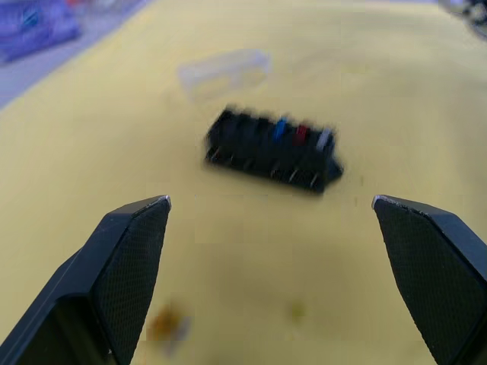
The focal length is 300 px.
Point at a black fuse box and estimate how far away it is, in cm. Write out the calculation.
Location: (283, 151)
Opposite edges: (210, 129), (341, 165)
Size in the image = sqrt((341 - 210)**2 + (165 - 129)**2) = 136 px
Real size ~ 10.1 cm
Distance from the camera = focal length * real size / size in the image = 300 * 10.1 / 136 = 22.3 cm
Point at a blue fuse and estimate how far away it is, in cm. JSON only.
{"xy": [279, 128], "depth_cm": 21.6}
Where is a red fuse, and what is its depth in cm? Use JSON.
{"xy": [300, 137], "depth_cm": 21.0}
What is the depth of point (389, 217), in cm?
8.9
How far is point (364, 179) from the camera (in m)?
0.221
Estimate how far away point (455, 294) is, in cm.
6.3
